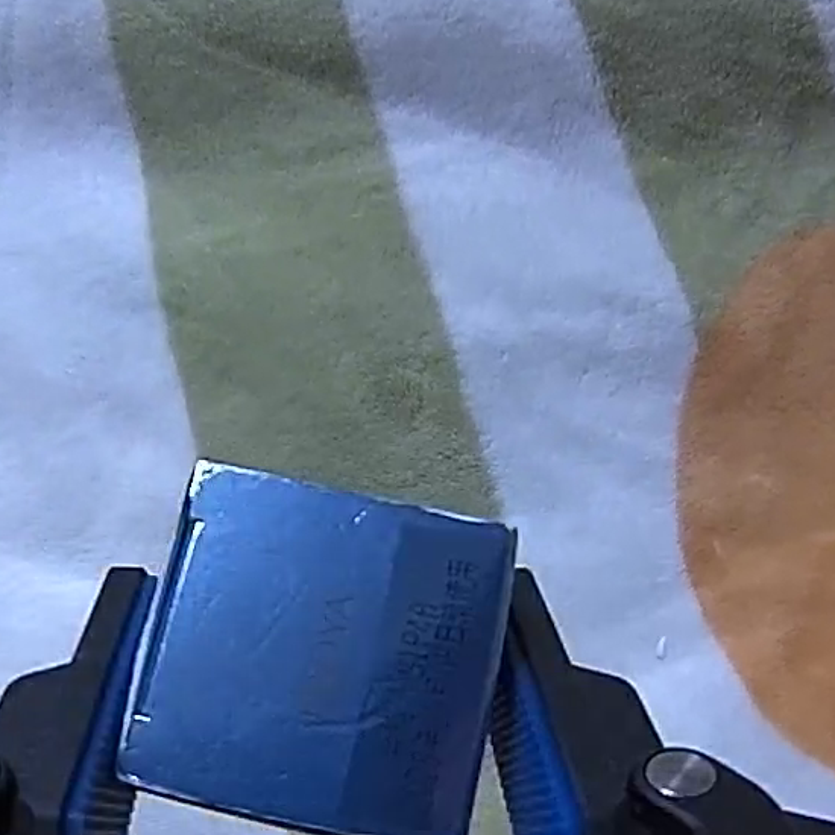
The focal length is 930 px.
<question>Does the small blue cube box fit in 7 centimeters of space side to side?
(A) Yes
(B) No</question>
<answer>(A)</answer>
<question>Which one is closer up, the flowered blanket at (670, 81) or the small blue cube box?
(A) the small blue cube box
(B) the flowered blanket</question>
<answer>(A)</answer>
